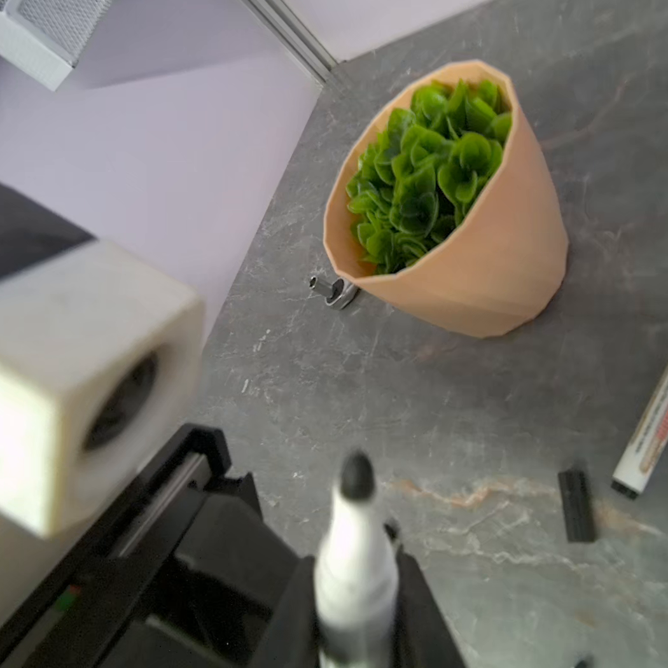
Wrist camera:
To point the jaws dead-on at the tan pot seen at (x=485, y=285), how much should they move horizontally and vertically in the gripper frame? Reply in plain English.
75 mm to the right and 3 mm up in the gripper frame.
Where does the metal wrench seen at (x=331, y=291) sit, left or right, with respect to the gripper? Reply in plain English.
The answer is left.
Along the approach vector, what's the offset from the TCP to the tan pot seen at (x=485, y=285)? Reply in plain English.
163 mm ahead.
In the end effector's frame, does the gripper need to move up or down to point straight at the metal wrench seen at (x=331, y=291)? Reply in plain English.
To aim directly at the metal wrench seen at (x=331, y=291), the end effector must shift, in its own frame, down.
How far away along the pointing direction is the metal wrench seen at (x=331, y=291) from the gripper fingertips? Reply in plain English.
Something like 352 mm.
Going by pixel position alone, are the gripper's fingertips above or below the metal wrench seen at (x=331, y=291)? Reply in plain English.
In the image, the gripper's fingertips are below the metal wrench seen at (x=331, y=291).
